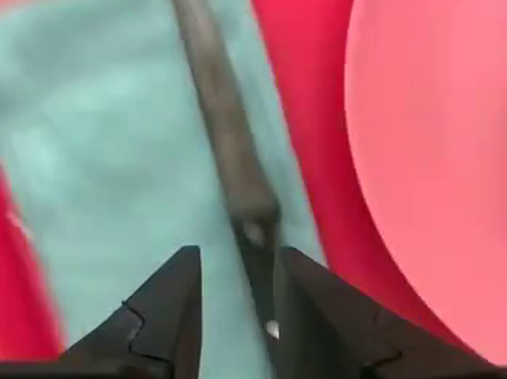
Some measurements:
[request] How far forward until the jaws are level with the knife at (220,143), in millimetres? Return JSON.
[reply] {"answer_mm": 92}
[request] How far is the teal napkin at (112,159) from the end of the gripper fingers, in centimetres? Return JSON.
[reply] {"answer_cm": 10.6}
